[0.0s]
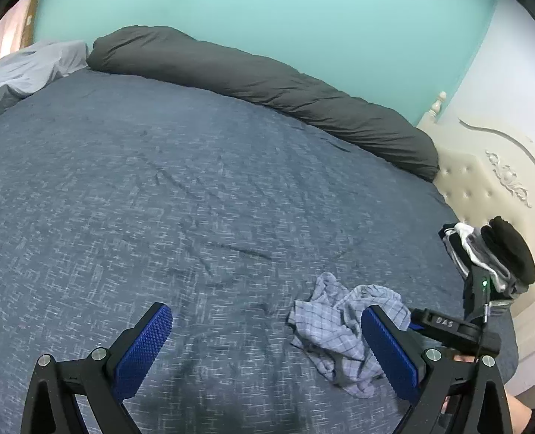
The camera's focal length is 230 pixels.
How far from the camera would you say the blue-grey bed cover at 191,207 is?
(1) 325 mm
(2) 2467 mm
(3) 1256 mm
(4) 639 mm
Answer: 1
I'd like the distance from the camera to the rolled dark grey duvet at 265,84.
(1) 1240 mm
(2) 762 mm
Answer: 2
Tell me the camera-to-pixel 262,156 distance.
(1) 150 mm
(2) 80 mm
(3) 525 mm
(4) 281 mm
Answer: 3
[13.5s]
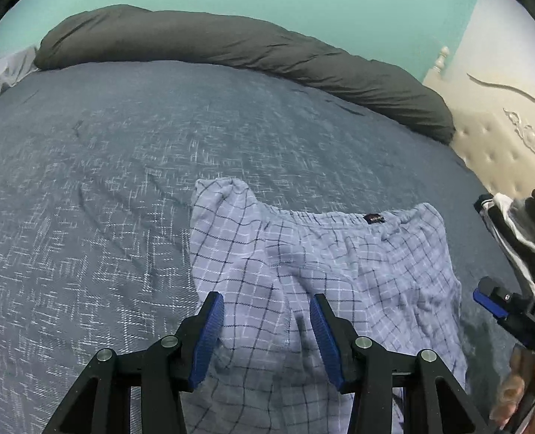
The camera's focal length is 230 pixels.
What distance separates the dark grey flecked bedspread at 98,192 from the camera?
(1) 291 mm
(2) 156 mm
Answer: 2
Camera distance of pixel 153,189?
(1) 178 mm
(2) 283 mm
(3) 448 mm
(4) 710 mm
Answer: 1
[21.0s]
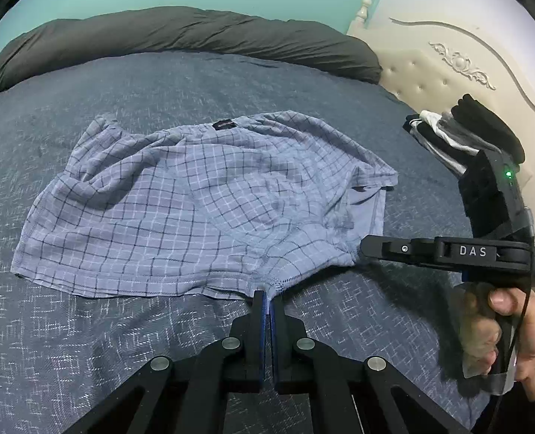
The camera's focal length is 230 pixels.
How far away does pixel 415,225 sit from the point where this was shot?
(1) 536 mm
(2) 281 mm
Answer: 2
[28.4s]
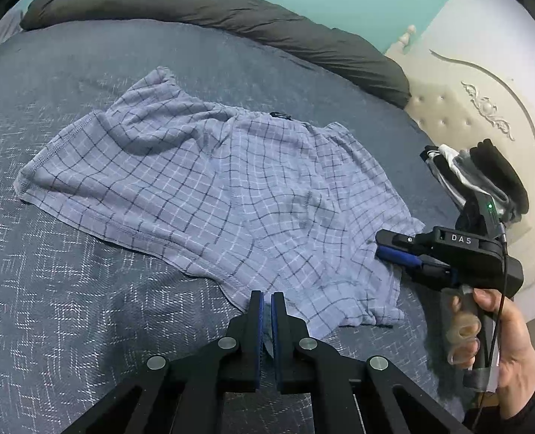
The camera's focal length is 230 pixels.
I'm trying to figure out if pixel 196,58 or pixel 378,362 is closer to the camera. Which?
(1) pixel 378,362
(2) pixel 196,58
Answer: 1
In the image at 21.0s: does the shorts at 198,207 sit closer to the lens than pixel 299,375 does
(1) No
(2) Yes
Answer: 1
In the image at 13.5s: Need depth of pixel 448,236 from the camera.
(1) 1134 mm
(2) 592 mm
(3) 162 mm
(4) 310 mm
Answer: 4
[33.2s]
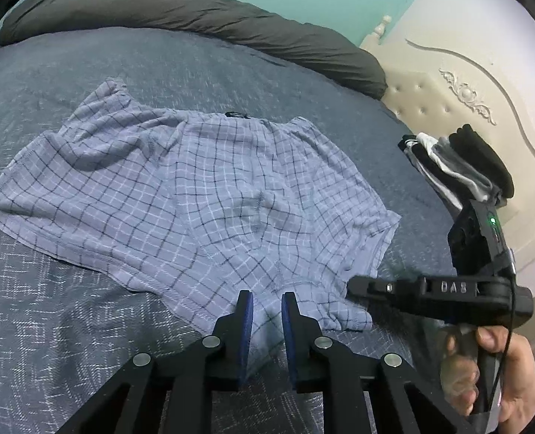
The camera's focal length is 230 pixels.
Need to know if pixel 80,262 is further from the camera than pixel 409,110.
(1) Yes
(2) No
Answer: 2
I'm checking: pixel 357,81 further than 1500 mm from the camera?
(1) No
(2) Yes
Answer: 1
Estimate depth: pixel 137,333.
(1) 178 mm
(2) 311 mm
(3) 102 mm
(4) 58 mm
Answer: 3
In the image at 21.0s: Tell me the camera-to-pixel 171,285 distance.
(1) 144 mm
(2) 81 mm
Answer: 1
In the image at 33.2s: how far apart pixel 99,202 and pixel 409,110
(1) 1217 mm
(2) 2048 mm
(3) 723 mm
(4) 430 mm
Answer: 1
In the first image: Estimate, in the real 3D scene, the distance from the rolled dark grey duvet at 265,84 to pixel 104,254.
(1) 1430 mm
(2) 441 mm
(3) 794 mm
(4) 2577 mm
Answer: 3
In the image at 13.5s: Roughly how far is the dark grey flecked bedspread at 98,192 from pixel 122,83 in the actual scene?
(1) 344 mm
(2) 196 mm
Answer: 1
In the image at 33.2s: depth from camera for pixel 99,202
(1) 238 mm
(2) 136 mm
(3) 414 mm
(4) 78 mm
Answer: 2
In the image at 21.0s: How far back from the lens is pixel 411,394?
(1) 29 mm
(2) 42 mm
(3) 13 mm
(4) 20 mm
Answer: 2
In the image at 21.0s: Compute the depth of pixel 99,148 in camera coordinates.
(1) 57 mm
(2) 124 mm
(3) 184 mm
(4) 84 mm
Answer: 3
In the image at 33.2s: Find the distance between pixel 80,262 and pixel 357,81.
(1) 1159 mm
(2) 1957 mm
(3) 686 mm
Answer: 1
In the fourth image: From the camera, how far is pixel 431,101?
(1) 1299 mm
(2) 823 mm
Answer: 2
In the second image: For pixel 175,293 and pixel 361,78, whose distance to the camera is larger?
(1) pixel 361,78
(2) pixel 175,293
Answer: 1
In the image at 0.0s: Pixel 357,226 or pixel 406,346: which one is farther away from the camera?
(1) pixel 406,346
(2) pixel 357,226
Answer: 2
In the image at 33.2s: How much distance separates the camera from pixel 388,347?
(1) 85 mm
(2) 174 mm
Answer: 2
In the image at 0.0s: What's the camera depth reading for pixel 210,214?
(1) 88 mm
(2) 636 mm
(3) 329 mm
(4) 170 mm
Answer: 3
